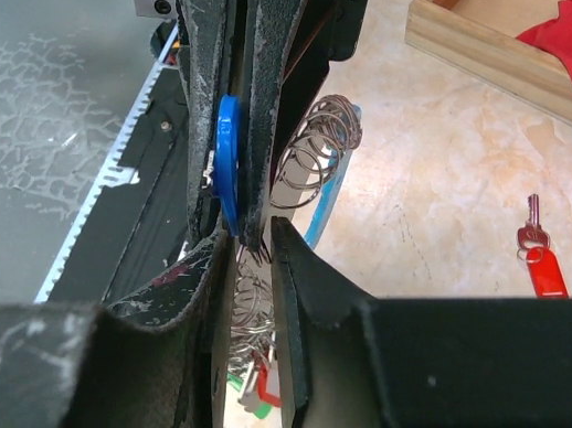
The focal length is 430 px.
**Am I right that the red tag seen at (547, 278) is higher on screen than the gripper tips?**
no

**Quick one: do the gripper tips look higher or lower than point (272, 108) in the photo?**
lower

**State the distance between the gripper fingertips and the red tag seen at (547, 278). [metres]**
0.296

